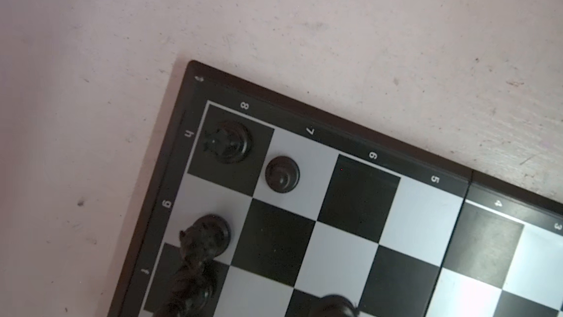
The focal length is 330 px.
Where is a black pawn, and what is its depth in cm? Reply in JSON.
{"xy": [282, 172], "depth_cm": 14.6}
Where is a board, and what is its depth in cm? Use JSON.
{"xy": [462, 262], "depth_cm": 16.0}
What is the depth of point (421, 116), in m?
0.17
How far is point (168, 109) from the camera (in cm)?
16.7
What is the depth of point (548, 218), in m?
0.16
